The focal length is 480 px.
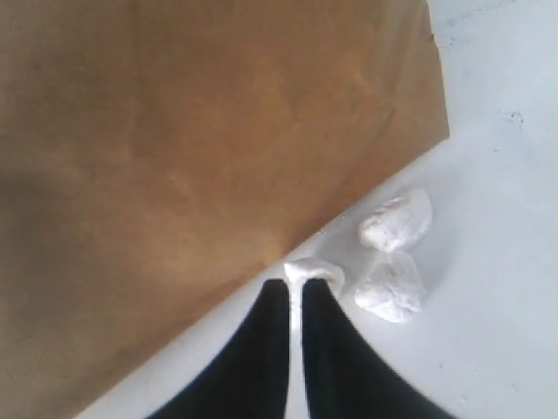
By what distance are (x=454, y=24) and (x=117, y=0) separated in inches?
7.50

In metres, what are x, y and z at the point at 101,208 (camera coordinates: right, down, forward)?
(-0.037, 0.000, 0.102)

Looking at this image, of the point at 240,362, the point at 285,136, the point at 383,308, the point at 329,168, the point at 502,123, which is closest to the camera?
the point at 240,362

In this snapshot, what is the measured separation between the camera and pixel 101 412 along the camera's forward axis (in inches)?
6.29

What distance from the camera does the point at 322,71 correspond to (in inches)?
4.32

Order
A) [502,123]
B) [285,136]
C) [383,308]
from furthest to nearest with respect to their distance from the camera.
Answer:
1. [502,123]
2. [383,308]
3. [285,136]

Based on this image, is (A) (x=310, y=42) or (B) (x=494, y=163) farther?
(B) (x=494, y=163)

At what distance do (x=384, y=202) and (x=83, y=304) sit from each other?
114 mm

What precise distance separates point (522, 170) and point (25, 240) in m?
0.17

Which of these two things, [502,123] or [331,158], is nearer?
[331,158]

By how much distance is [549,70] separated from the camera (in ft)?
0.67

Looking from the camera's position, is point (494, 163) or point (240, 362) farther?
point (494, 163)

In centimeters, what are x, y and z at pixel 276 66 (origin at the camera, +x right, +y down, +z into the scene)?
(-0.1, -3.0, 10.1)

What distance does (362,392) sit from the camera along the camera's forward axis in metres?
0.08

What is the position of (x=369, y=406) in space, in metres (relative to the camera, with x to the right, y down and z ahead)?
(0.013, 0.029, 0.072)

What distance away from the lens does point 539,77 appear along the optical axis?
204mm

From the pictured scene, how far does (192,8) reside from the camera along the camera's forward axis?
0.278 feet

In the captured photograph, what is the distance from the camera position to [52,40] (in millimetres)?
78

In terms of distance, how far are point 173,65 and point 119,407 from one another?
4.67 inches

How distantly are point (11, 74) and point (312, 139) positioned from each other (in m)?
0.07

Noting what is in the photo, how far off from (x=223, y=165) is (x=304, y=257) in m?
0.07

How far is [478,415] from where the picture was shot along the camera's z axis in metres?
0.07

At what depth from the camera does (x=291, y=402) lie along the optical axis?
16.0cm
